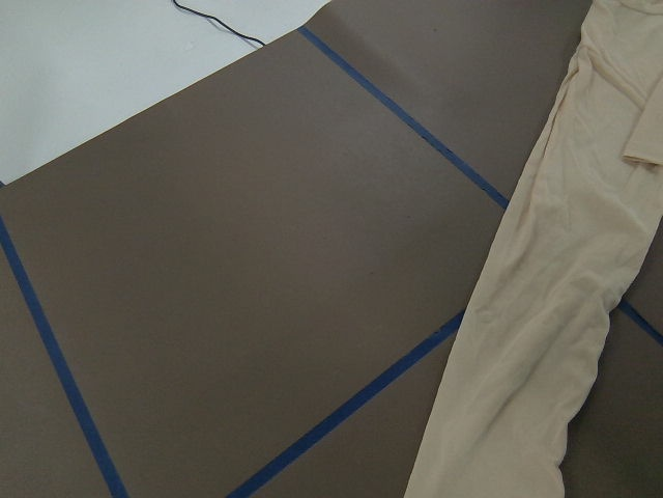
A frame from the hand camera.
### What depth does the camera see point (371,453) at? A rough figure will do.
Close to 14 inches.

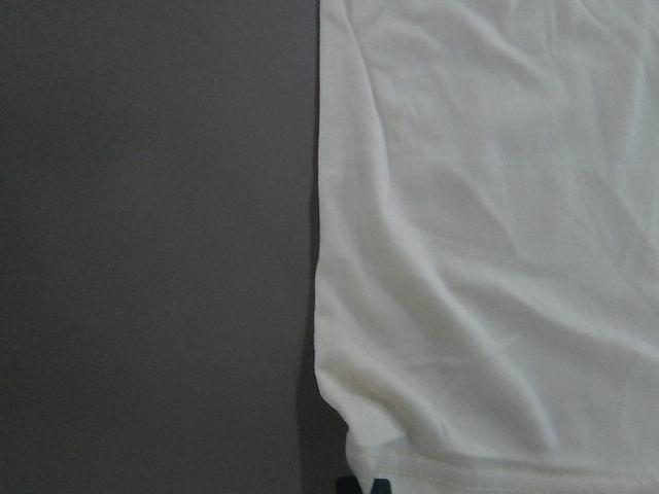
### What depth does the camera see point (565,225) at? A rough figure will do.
Close to 7 inches.

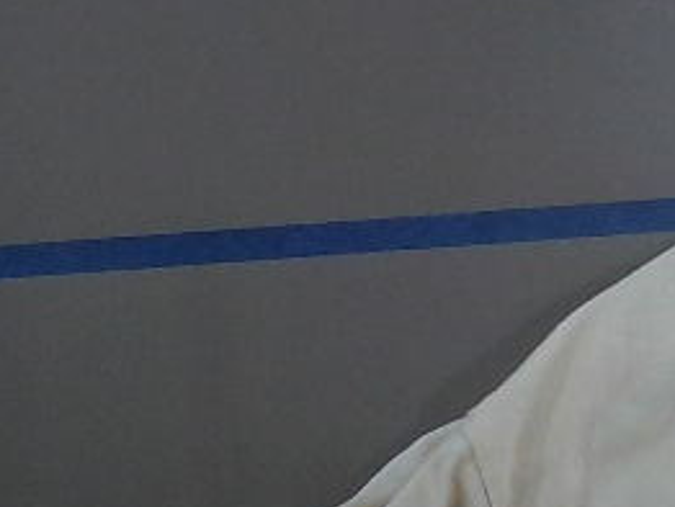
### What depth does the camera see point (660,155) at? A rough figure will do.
Close to 14 inches.

